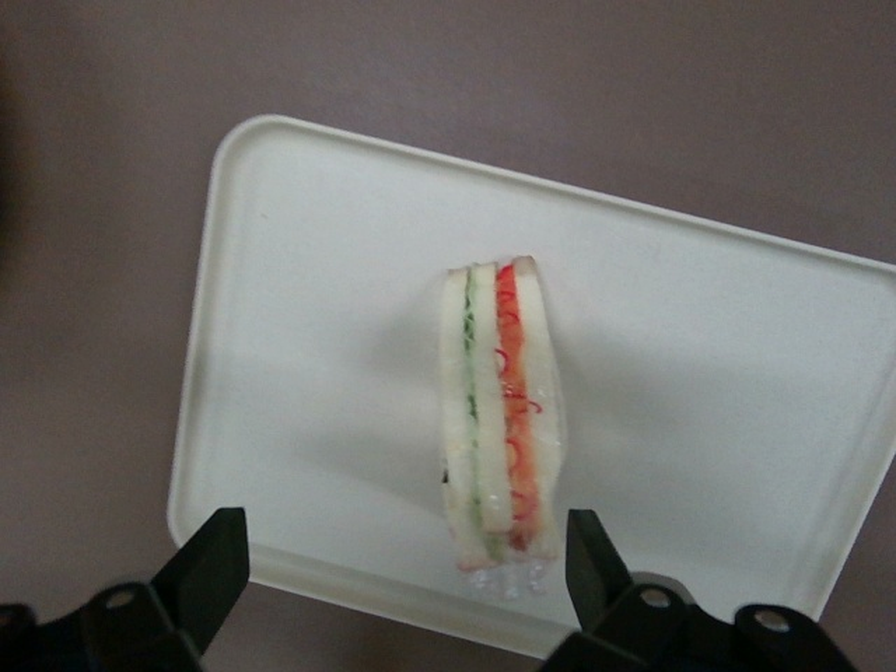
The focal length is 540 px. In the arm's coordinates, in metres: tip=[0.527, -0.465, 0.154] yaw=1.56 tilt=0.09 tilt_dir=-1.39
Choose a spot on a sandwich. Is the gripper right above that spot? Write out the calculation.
Sandwich: pixel (497, 406)
Where the gripper would land: (436, 439)
Offset right in the picture ≈ 0.026 m
Offset up in the picture ≈ 0.012 m
Picture right, in the arm's axes = (cos(yaw), sin(yaw)) = (cos(1.56), sin(1.56)) = (0.011, 1.000)
Picture up, in the arm's axes = (-sin(yaw), cos(yaw)) = (-1.000, 0.011)
Move = offset right · picture right + offset up · picture up = 0.026 · (0.011, 1.000) + 0.012 · (-1.000, 0.011) = (-0.012, 0.026) m
Target = tip + move = (0.527, -0.465) + (-0.012, 0.026) = (0.515, -0.439) m
Length of the move = √((-0.012)² + 0.026²) = 0.029 m
Lined up (within 0.02 m)? 0.029 ≥ 0.02, so no
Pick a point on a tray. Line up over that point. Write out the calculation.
Tray: pixel (308, 350)
Where the gripper would land: (436, 439)
Offset right in the picture ≈ -0.080 m
Offset up in the picture ≈ 0.022 m
Picture right, in the arm's axes = (cos(yaw), sin(yaw)) = (cos(1.56), sin(1.56)) = (0.011, 1.000)
Picture up, in the arm's axes = (-sin(yaw), cos(yaw)) = (-1.000, 0.011)
Move = offset right · picture right + offset up · picture up = -0.080 · (0.011, 1.000) + 0.022 · (-1.000, 0.011) = (-0.023, -0.080) m
Target = tip + move = (0.527, -0.465) + (-0.023, -0.080) = (0.504, -0.545) m
Length of the move = √((-0.023)² + (-0.080)²) = 0.083 m
Lined up before the move (within 0.02 m)? 0.083 ≥ 0.02, so no
